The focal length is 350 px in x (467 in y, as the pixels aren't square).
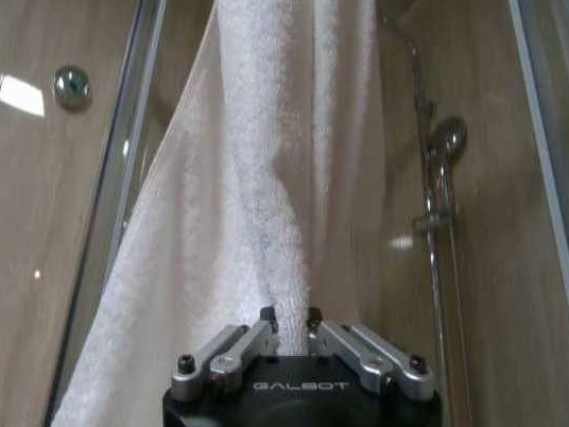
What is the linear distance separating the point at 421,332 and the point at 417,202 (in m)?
0.288

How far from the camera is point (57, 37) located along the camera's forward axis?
89.4 centimetres

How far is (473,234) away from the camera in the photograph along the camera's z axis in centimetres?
88.4

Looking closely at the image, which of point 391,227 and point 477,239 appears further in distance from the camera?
point 391,227

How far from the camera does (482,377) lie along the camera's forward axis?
31.25 inches

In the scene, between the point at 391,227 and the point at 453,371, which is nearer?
the point at 453,371

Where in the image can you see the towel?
(269, 155)

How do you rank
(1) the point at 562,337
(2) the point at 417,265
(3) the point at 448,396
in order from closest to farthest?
(1) the point at 562,337 < (3) the point at 448,396 < (2) the point at 417,265

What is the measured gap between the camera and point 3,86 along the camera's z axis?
0.811m

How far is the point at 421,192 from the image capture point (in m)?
1.056

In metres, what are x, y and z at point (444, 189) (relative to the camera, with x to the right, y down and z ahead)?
(0.437, -0.050, 0.970)

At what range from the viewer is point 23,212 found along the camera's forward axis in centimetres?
77.7

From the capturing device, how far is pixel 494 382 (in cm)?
77.5

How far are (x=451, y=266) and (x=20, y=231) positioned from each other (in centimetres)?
103.5

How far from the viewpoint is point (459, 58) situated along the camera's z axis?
1.047m

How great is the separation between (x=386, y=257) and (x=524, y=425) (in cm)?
48.6

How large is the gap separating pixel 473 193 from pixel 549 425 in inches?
16.25

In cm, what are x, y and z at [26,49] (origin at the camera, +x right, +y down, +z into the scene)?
(-66.3, -31.5, 85.1)
